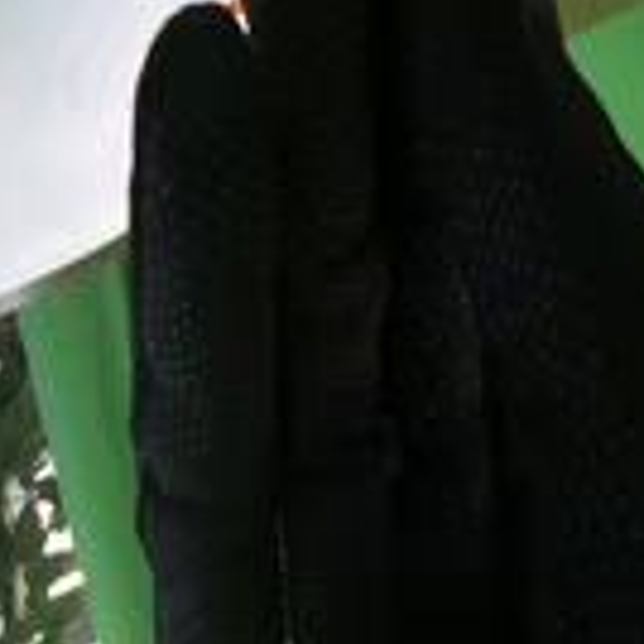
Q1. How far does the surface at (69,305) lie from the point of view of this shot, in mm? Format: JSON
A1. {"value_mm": 1334}

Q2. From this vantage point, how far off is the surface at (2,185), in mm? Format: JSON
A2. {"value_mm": 248}

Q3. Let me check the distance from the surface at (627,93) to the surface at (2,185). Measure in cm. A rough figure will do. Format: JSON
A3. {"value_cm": 113}

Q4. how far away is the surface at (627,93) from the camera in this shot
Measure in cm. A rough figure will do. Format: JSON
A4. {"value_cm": 105}

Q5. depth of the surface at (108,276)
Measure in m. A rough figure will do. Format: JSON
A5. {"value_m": 1.36}

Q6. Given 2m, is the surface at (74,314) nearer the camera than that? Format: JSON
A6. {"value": true}

